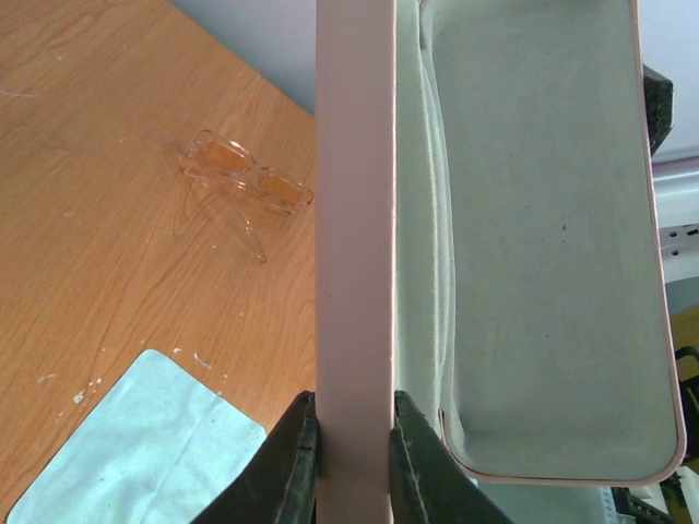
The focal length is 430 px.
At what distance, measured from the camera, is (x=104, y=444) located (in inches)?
11.84

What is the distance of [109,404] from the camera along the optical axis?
12.34 inches

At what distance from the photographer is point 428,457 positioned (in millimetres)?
63

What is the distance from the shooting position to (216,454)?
34.7 cm

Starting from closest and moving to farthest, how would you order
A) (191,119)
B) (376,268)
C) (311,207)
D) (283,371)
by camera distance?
(376,268)
(283,371)
(191,119)
(311,207)

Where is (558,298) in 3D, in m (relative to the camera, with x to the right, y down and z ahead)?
(0.072, 0.012, 0.144)

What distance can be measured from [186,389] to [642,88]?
354mm

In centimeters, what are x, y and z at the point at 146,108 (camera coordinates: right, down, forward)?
(-21.3, -16.5, 45.3)

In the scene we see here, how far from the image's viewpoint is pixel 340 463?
0.239 ft

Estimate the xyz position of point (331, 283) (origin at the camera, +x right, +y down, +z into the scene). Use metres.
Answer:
(-0.003, 0.004, 0.076)

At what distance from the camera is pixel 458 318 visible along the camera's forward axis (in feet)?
0.49

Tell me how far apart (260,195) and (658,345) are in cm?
43.4

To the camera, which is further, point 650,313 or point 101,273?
point 101,273

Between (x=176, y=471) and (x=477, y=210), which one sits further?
(x=176, y=471)

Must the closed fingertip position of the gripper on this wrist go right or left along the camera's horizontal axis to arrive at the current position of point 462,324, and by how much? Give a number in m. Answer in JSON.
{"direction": "right", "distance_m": 0.039}

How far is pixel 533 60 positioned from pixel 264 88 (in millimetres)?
521

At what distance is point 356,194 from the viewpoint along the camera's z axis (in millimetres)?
75

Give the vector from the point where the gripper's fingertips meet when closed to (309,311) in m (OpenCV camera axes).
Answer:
(-0.042, 0.019, 0.382)

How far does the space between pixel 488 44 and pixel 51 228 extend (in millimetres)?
348

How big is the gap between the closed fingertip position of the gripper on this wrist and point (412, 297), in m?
0.05

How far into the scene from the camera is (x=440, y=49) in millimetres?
150

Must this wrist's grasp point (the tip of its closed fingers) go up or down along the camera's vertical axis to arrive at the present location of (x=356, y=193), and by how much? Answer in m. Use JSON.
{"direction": "up", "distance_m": 0.047}

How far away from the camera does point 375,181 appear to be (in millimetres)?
75

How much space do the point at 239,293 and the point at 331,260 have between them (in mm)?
369

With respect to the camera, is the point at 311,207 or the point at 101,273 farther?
the point at 311,207

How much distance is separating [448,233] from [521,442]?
74 mm

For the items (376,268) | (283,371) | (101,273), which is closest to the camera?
(376,268)
